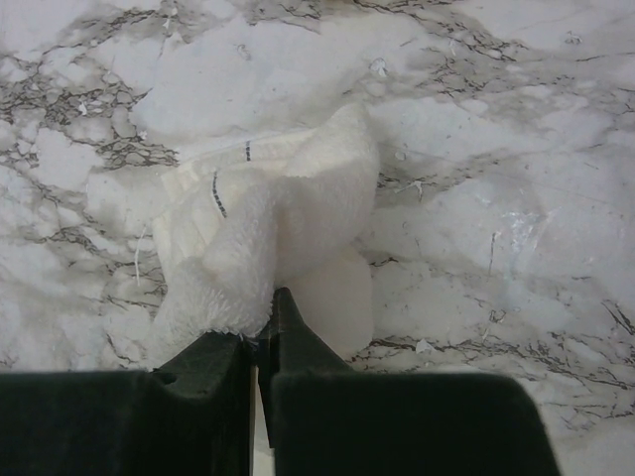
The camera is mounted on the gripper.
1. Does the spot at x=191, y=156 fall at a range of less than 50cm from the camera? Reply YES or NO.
YES
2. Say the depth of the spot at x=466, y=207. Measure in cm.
24.2cm
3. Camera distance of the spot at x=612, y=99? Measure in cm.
22.6cm
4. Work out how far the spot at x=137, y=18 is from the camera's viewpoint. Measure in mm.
286mm
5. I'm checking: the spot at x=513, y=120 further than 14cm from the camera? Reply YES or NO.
YES
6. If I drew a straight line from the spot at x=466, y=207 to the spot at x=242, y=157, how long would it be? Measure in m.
0.135m
